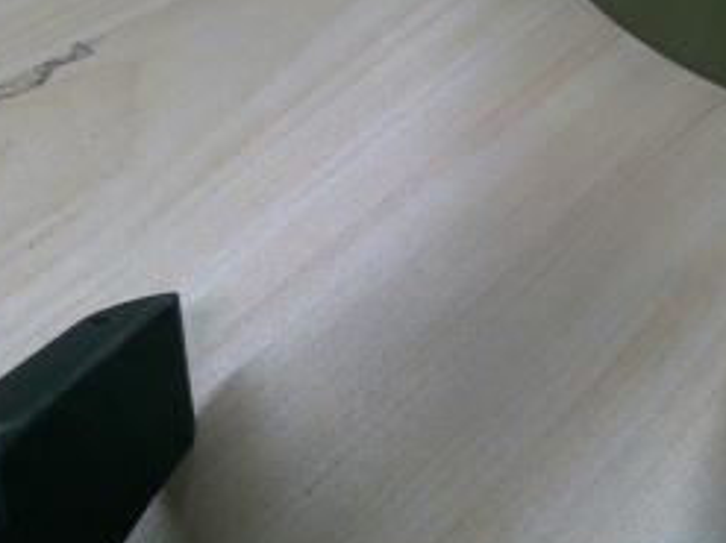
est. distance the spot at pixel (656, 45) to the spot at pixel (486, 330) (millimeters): 72
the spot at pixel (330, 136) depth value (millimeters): 124
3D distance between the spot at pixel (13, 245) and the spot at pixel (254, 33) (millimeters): 63
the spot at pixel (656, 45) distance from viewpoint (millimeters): 124
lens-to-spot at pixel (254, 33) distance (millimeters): 139
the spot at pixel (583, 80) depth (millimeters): 124
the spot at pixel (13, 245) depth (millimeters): 121
